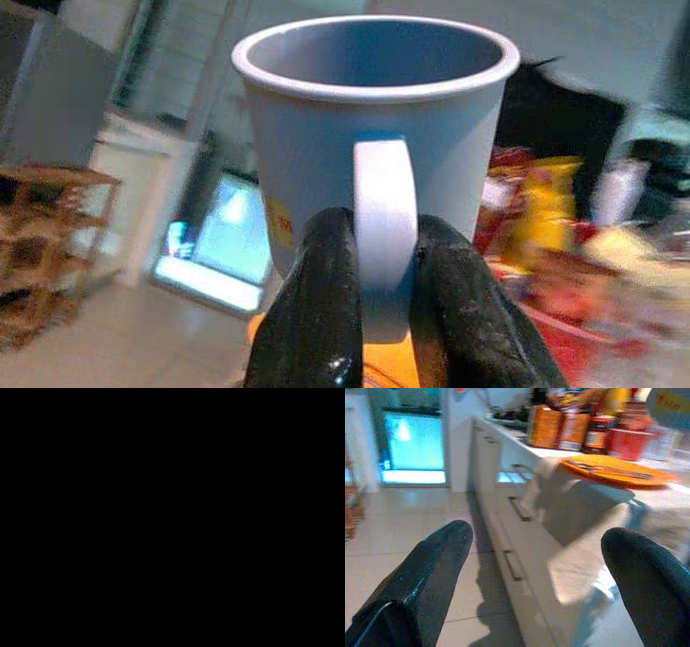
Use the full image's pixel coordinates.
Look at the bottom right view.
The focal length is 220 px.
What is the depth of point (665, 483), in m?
0.407
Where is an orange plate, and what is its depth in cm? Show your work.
Pixel: (614, 471)
Opposite edges: (566, 458), (664, 486)
Size in pixels = √((664 - 566)² + (486 - 458)²) = 102 px
Physical size ≈ 19.9 cm
Depth = focal length × physical size / size in pixels = 220 × 19.9 / 102 = 42.9 cm
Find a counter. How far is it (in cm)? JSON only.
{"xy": [667, 498], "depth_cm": 35.3}
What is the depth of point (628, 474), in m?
0.431
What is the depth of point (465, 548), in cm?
9.5
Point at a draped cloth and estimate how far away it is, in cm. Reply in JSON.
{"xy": [582, 504], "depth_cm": 37.2}
